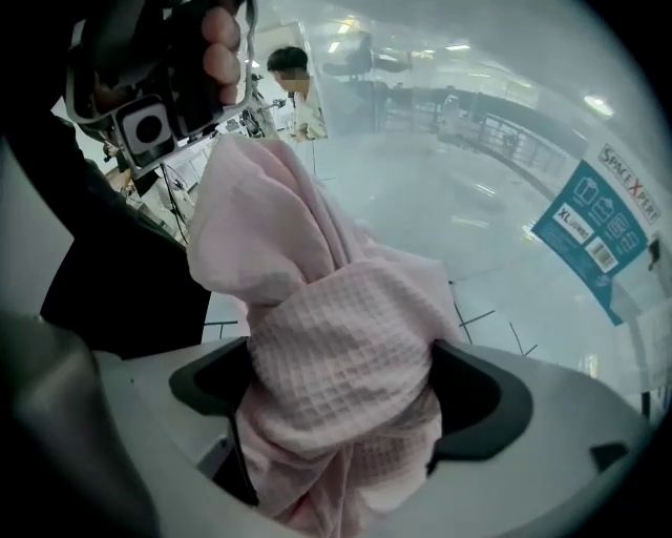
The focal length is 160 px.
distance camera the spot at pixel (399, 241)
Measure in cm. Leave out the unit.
22.5
